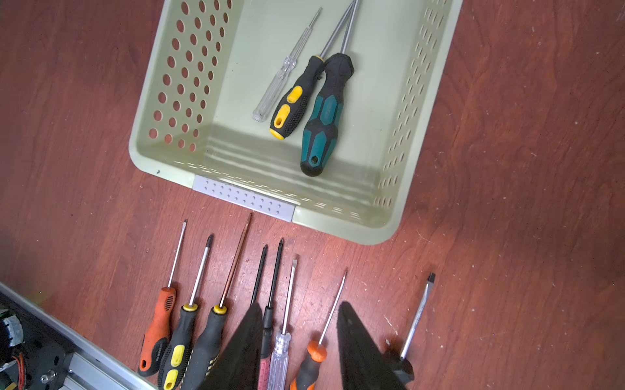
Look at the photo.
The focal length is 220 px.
Q: If the image centre were the origin and the x-axis pointed right, would the pale green bin seen at <200, 144>'s x value be negative or positive?
A: negative
Q: Suppose the long screwdriver seen at <176, 354> was accidentally set down in the teal-handled screwdriver seen at <320, 137>'s spot. To return it, should it go left or right in this view?
A: left
Q: To grab the long screwdriver seen at <176, 354>, should the operator jog the gripper to the left or right, as seen in the camera image?
A: left
